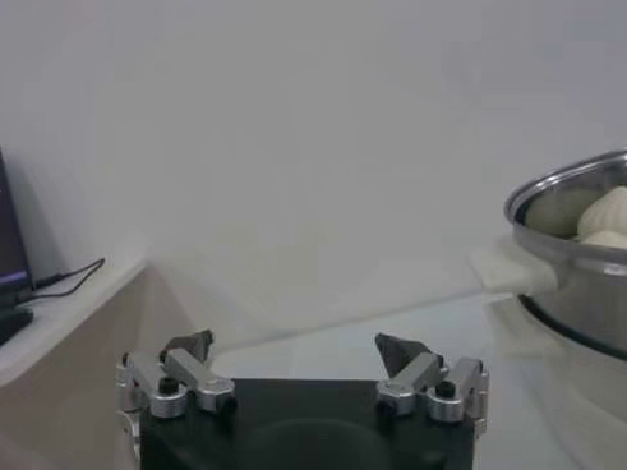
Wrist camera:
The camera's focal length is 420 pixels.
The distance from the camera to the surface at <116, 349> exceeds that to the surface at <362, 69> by 5.0 inches.
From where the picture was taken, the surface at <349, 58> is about 24.1 inches away.
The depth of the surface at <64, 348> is 29.2 inches.
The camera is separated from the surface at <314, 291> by 27.7 inches.
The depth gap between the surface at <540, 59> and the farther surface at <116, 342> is 5.2 inches.
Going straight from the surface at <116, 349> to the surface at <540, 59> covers 32.5 inches.
